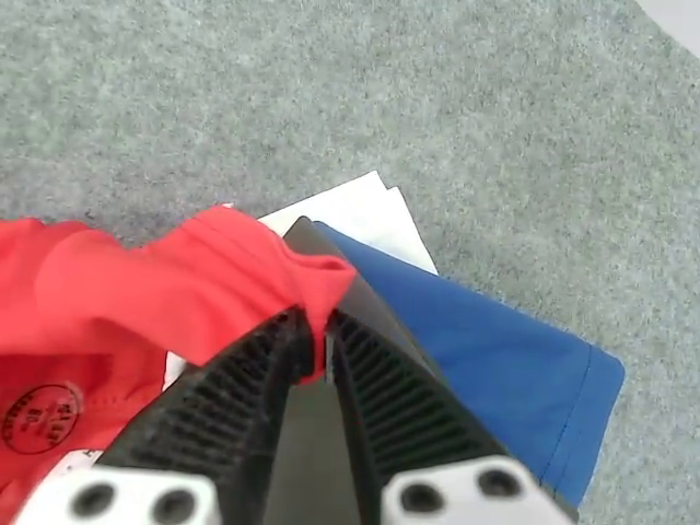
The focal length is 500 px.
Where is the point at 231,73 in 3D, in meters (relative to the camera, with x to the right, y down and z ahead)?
(-0.049, -0.078, 0.215)

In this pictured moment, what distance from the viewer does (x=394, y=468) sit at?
8.1 cm

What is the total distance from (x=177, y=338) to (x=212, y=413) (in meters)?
0.05

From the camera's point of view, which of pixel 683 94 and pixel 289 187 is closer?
pixel 289 187

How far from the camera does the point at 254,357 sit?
110 millimetres

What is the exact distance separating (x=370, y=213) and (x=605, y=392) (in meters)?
0.14

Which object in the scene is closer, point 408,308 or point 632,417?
point 408,308

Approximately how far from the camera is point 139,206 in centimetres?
20.4

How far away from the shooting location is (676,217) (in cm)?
29.8

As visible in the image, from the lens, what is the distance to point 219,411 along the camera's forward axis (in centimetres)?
9.2

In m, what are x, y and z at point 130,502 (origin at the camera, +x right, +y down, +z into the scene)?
(-0.030, 0.035, 0.071)

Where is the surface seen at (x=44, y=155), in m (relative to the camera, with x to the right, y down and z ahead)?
(-0.116, -0.038, 0.193)

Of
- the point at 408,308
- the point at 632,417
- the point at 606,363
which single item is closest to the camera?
the point at 408,308

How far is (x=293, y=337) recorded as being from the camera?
11.9cm

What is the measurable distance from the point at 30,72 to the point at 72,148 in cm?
3.2

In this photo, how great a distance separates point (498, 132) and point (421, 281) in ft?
0.33

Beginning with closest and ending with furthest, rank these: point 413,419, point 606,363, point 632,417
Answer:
point 413,419
point 606,363
point 632,417

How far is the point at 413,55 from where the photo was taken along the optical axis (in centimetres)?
24.2

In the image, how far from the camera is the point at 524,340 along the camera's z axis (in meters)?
0.23

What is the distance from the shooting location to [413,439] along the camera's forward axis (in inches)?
3.41

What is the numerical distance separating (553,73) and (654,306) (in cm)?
14.8

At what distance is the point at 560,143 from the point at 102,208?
229 mm

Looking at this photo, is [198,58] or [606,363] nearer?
[198,58]
